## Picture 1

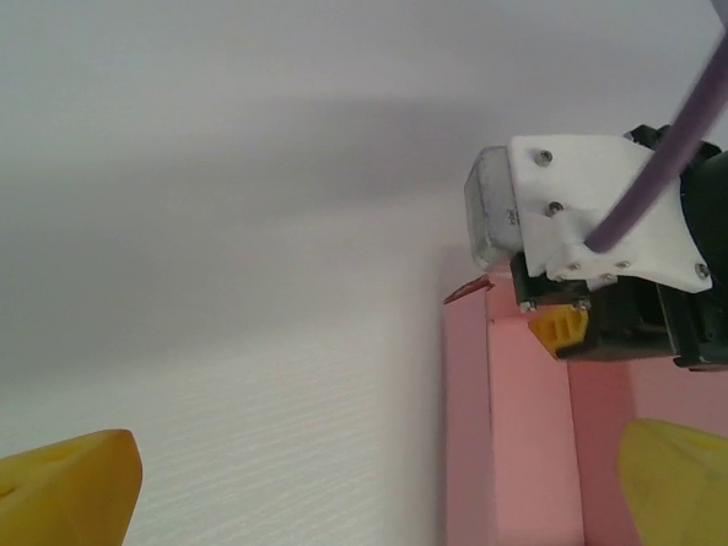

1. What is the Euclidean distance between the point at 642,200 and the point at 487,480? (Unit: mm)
145
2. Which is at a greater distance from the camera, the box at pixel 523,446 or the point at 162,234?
box at pixel 523,446
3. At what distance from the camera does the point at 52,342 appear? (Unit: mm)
200
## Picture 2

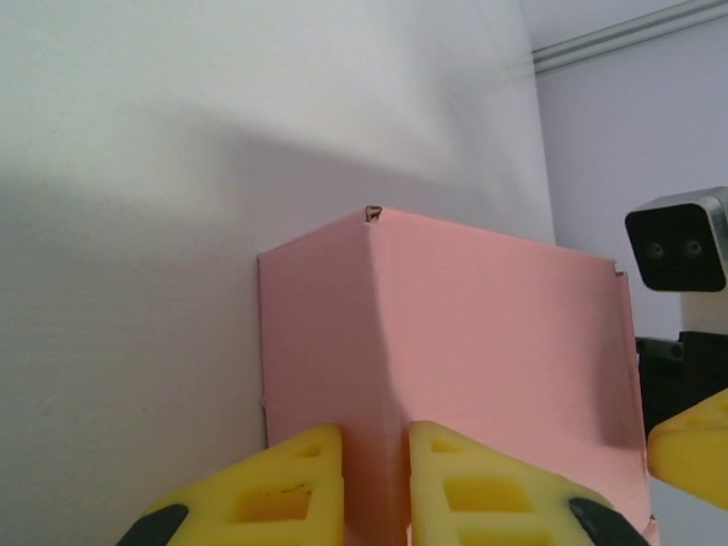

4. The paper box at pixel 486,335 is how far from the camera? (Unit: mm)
124
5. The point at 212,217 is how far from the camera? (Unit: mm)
111
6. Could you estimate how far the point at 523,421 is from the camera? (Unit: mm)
132
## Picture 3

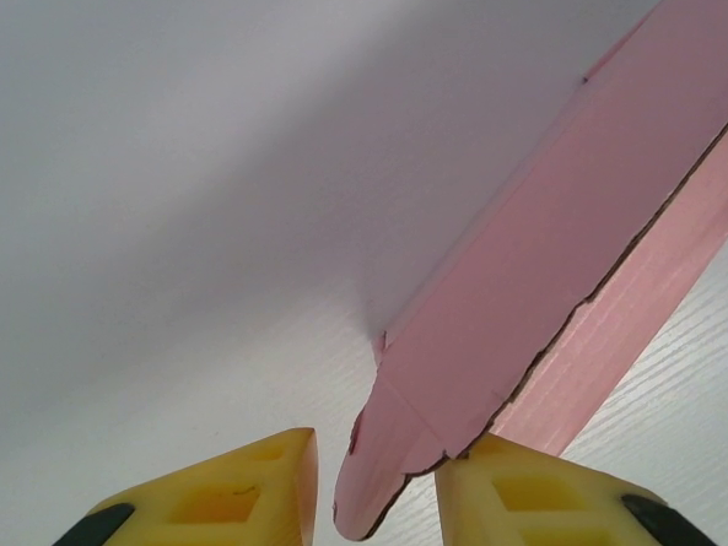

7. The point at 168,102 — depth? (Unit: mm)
212
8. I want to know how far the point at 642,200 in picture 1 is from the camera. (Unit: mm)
118
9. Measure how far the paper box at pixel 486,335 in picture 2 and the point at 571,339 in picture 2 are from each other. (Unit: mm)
56
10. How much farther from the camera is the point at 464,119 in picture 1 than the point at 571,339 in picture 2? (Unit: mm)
191
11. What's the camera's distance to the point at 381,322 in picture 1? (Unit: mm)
272
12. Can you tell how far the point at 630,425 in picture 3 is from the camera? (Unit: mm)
214
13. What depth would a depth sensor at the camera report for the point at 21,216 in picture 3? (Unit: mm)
210
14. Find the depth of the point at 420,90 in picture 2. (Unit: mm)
254
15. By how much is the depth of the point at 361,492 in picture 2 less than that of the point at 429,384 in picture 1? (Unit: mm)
180
